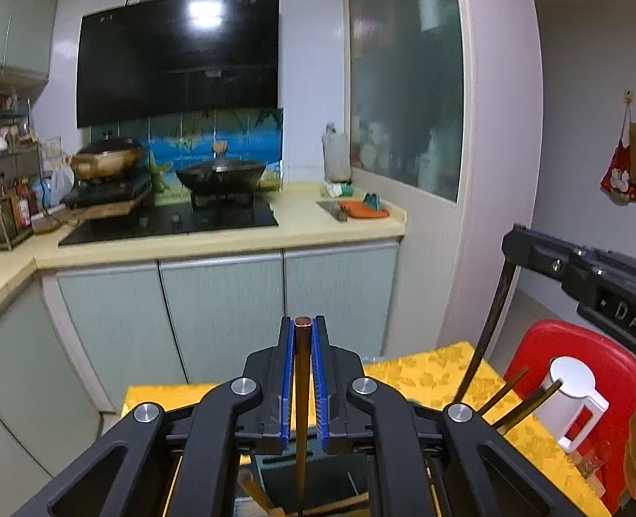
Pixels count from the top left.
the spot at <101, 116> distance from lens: 89.5 cm.
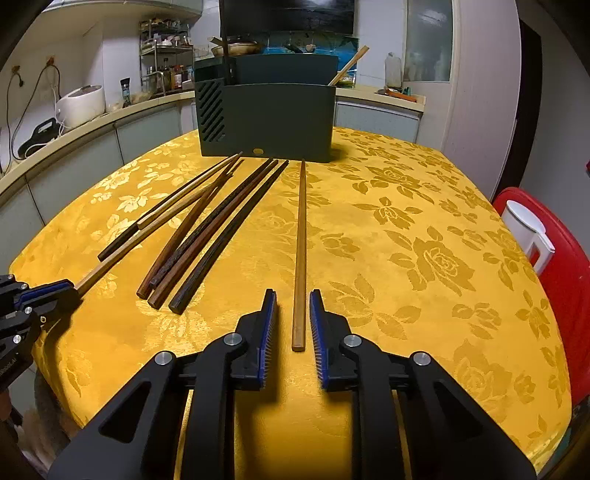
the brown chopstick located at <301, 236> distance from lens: 17.9 cm.
